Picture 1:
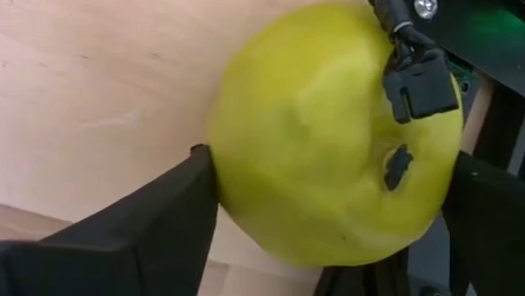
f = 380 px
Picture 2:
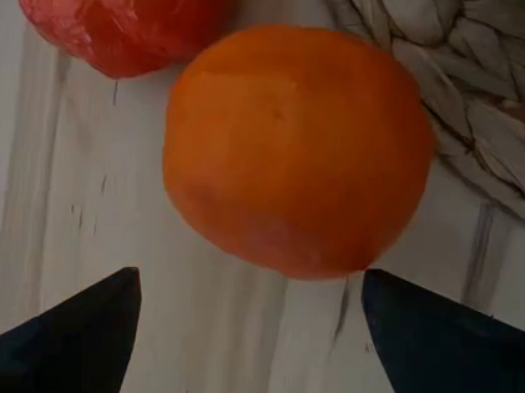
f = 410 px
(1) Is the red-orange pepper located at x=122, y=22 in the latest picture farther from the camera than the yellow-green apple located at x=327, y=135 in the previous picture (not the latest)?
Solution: Yep.
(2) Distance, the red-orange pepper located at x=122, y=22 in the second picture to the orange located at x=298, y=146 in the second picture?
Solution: 72 mm.
